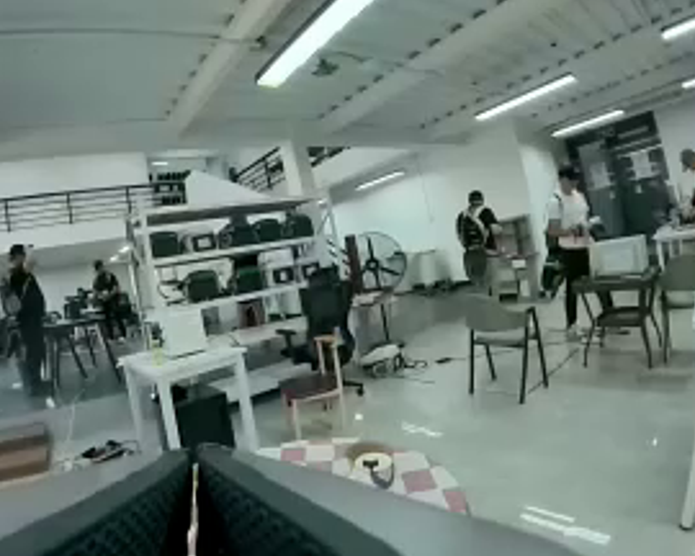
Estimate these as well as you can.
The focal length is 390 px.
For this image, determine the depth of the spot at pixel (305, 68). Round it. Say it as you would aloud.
three hundred fifteen centimetres
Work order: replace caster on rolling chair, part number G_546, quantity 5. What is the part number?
G_546
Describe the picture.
A wide, tilted view of a bright workshop-like room with several people, tables, chairs, a shelf of dark cases and a large fan, with dark gripper jaws in the foreground.
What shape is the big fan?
Round.
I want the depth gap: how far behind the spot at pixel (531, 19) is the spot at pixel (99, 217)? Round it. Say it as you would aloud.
one hundred eighty-one centimetres
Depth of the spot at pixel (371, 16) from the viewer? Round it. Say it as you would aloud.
two hundred sixty-six centimetres
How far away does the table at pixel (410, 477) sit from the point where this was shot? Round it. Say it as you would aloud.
eighty-five centimetres
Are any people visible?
Yes, several people are in the room.
